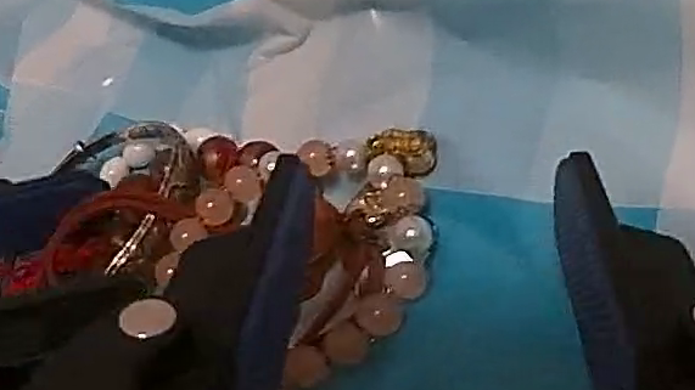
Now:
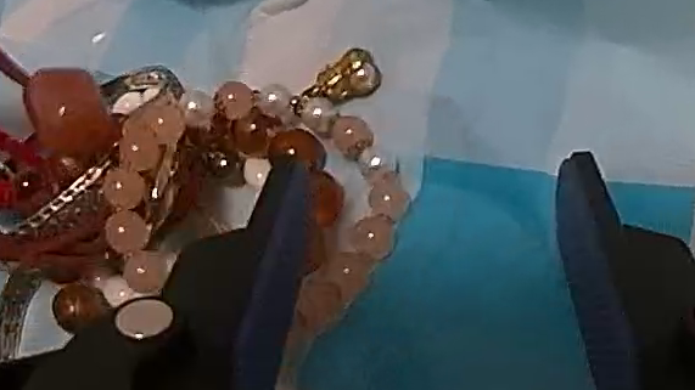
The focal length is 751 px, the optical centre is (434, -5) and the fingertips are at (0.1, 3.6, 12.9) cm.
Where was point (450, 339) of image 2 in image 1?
[442, 353]
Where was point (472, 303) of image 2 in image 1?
[460, 321]
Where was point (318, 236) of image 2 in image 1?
[319, 264]
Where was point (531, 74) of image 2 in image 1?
[510, 109]
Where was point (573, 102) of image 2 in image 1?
[550, 133]
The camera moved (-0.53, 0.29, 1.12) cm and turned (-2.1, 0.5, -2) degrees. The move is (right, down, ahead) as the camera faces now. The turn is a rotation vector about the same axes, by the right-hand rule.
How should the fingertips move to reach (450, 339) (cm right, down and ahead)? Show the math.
Match in image 1: (442, 353)
Lens distortion: too large to triangulate
Estimated depth ~ 11.4 cm
Right of the camera ~ 0.3 cm
Down from the camera ~ 5.7 cm
From the fingertips = (right, down, depth) - fingertips = (0.3, 5.7, 11.4) - (0.1, 3.6, 12.9) = (0.2, 2.1, -1.5) cm
Between the fingers? maybe
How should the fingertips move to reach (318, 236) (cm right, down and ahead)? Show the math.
Match in image 1: (319, 264)
Lens distortion: too large to triangulate
Estimated depth ~ 13.8 cm
Right of the camera ~ -2.2 cm
Down from the camera ~ 4.6 cm
From the fingertips = (right, down, depth) - fingertips = (-2.2, 4.6, 13.8) - (0.1, 3.6, 12.9) = (-2.3, 1.0, 0.9) cm
Between the fingers? maybe
